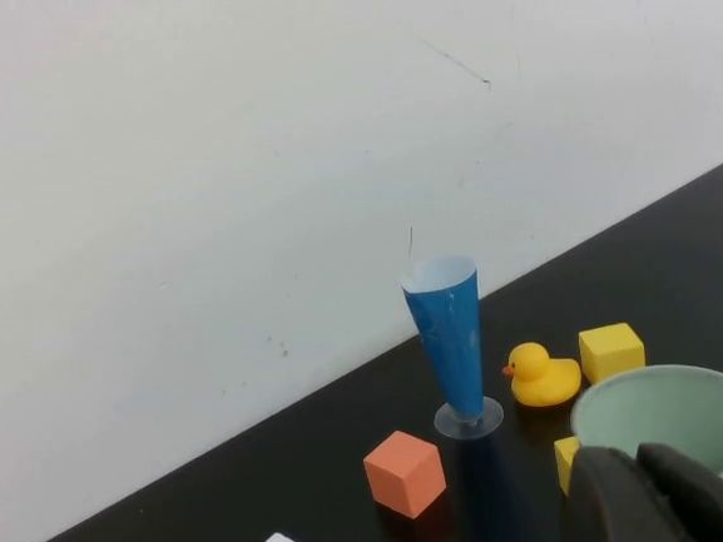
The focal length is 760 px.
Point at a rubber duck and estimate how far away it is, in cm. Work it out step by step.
Pixel: (543, 381)
Endpoints: (509, 364), (574, 394)
Size in pixels = sqrt((574 - 509)^2 + (394 - 364)^2) = 72 px
Physical size ≈ 5.2 cm
Depth = focal length * physical size / size in pixels = 760 * 5.2 / 72 = 54.9 cm
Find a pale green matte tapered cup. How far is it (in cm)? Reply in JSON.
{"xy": [677, 406], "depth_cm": 35.5}
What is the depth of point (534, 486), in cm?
51.2
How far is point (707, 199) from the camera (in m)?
0.866
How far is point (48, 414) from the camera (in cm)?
57.5
